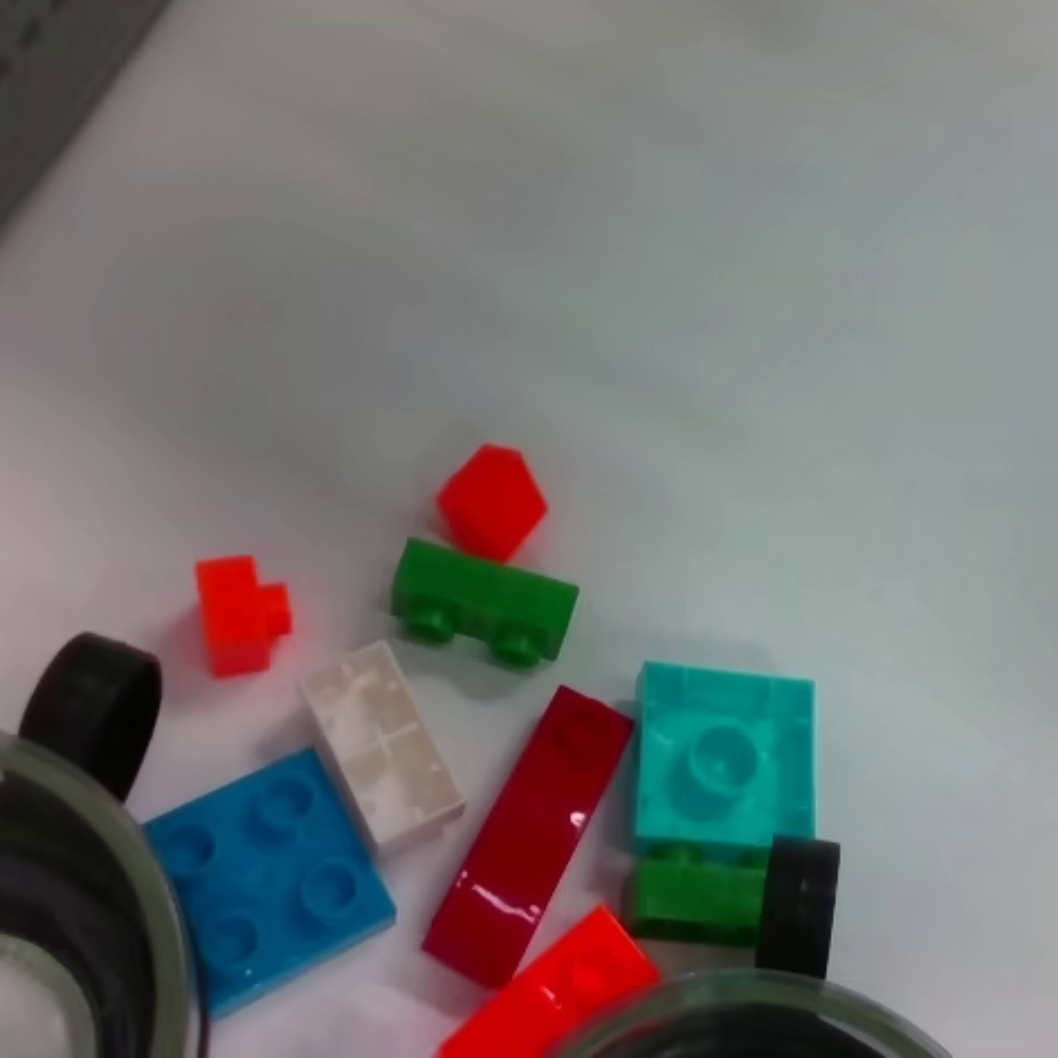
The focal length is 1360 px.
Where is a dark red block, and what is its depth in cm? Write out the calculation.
Pixel: (508, 877)
Opposite edges: (461, 971), (595, 701)
Span in pixels = sqrt((595 - 461)^2 + (971 - 701)^2) = 301 px
Real span ≈ 4.9 cm
Distance from the camera = focal length * real span / span in pixels = 1360 * 4.9 / 301 = 22.1 cm
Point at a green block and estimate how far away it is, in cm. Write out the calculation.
Pixel: (448, 596)
Opposite edges: (393, 582), (565, 632)
Span in pixels = sqrt((565 - 393)^2 + (632 - 582)^2) = 179 px
Real span ≈ 3.1 cm
Distance from the camera = focal length * real span / span in pixels = 1360 * 3.1 / 179 = 23.6 cm
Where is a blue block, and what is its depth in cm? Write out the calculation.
Pixel: (263, 856)
Opposite edges: (219, 790), (307, 969)
Span in pixels = sqrt((307 - 219)^2 + (969 - 790)^2) = 199 px
Real span ≈ 3.1 cm
Distance from the camera = focal length * real span / span in pixels = 1360 * 3.1 / 199 = 21.2 cm
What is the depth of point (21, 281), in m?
0.26
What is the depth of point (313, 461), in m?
0.26
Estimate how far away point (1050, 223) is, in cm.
33.1
